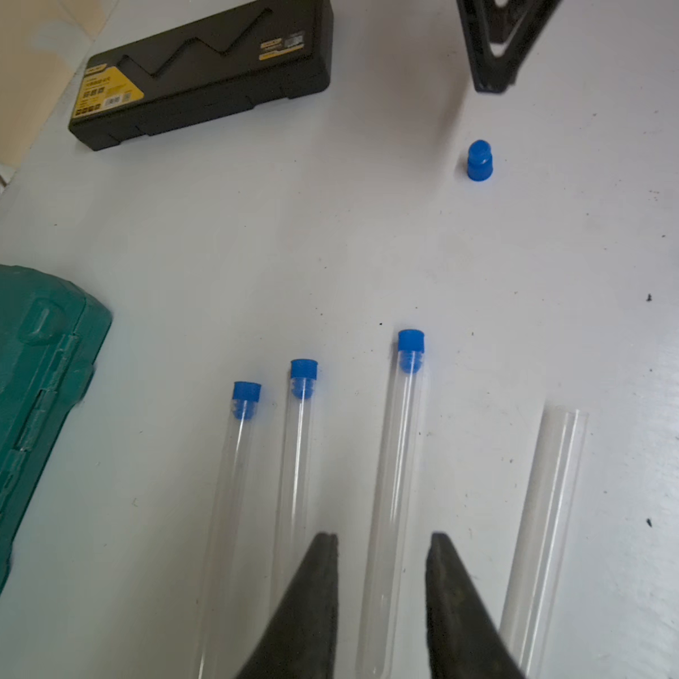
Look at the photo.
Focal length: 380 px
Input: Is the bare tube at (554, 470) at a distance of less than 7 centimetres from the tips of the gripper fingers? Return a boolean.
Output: False
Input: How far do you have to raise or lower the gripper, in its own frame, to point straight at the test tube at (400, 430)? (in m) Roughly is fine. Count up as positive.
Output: -0.05
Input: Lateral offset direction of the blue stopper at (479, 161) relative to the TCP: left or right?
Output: right
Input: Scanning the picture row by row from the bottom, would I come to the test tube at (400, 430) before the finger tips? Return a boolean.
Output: False
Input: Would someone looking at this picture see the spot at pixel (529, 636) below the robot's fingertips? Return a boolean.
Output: True
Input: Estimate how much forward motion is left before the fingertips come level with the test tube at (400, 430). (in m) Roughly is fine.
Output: 0.10
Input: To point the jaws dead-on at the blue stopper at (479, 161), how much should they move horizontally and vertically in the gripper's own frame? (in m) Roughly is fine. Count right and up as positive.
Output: 0.06, 0.07
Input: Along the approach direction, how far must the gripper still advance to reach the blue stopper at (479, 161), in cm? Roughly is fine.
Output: 19
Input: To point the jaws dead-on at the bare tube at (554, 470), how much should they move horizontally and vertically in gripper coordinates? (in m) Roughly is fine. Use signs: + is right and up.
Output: 0.08, -0.05
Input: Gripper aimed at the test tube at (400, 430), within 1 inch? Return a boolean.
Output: False
